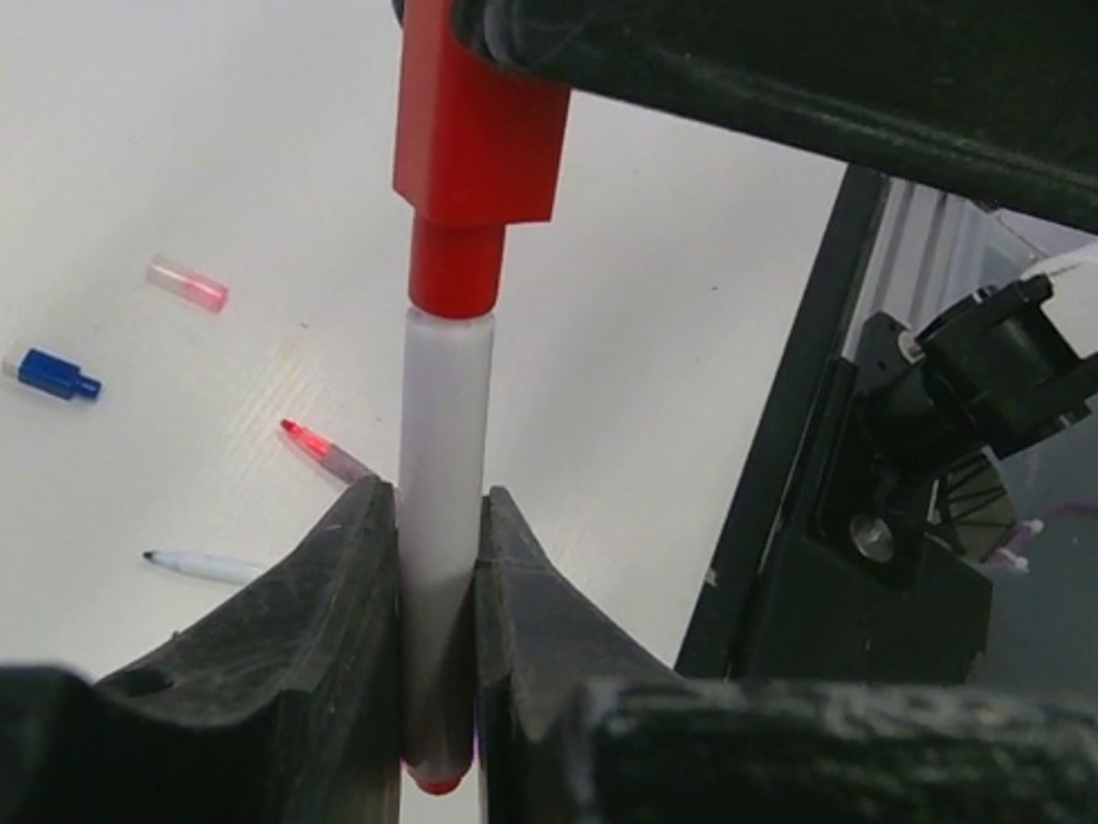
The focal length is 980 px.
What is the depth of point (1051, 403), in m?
0.47
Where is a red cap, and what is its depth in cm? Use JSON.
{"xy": [477, 122], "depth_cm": 8.5}
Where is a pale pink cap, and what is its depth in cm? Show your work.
Location: (187, 284)
Edge pixels: (148, 267), (226, 302)
Size in the image = sqrt((226 - 148)^2 + (302 - 267)^2) = 85 px
Physical size ≈ 4.1 cm
Depth = focal length * physical size / size in the image = 980 * 4.1 / 85 = 47.3 cm
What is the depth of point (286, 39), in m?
0.58
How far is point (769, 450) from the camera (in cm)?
57.2
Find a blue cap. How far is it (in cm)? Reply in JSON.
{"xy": [48, 373], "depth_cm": 41.9}
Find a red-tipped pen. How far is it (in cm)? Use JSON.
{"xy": [445, 403], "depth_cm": 9.9}
